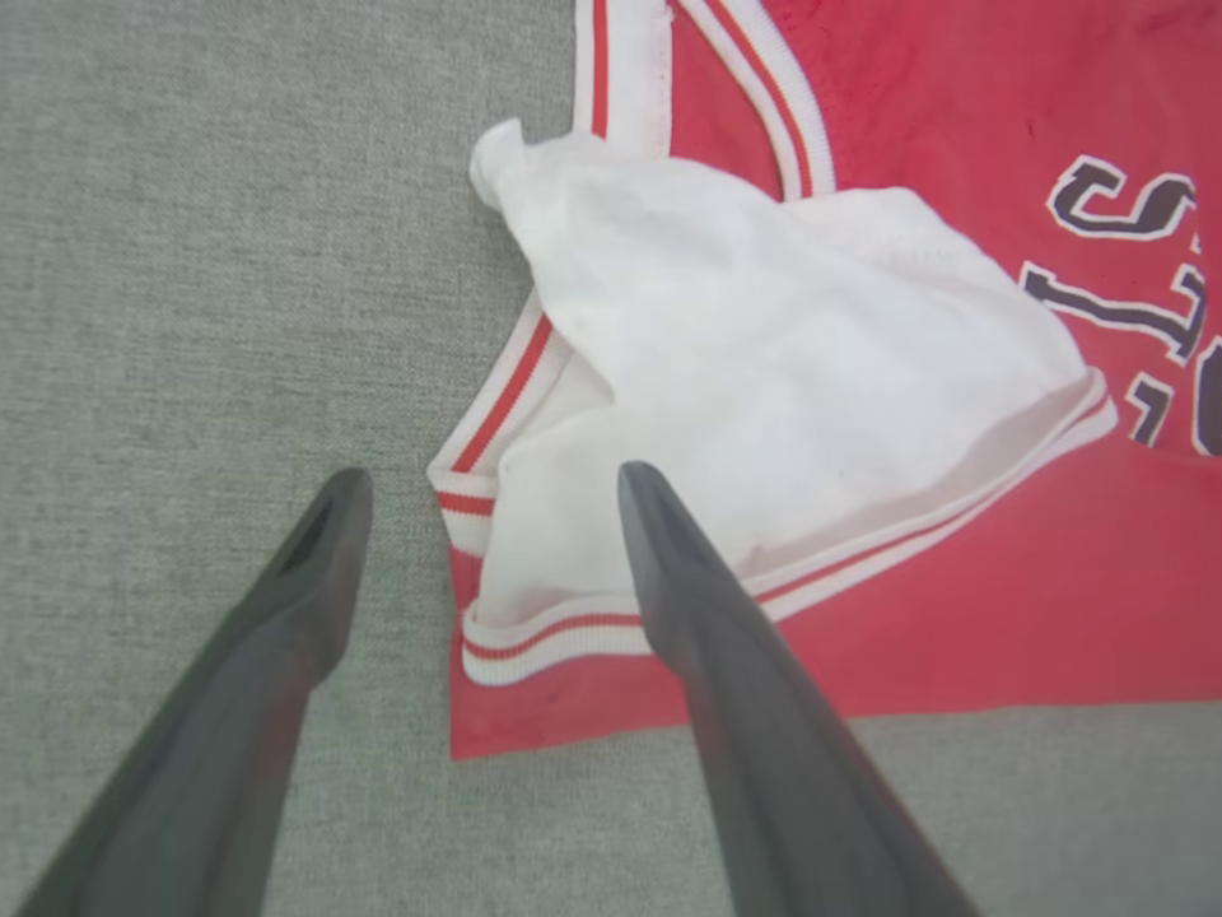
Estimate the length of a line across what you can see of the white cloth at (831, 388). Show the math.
True span ≈ 12.8 cm
Opposite edges: (554, 384), (1104, 393)
Apparent span = √((1104 − 554)² + (393 − 384)²) = 550 px
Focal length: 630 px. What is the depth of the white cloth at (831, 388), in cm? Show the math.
Distance = focal length × true span ÷ apparent span = 630 × 12.8 ÷ 550 = 14.7 cm
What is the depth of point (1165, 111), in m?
0.190
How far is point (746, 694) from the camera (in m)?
0.065
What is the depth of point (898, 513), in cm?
13.9
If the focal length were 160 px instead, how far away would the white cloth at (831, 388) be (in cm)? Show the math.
Distance = focal length × true span ÷ apparent span = 160 × 12.8 ÷ 550 = 3.7 cm
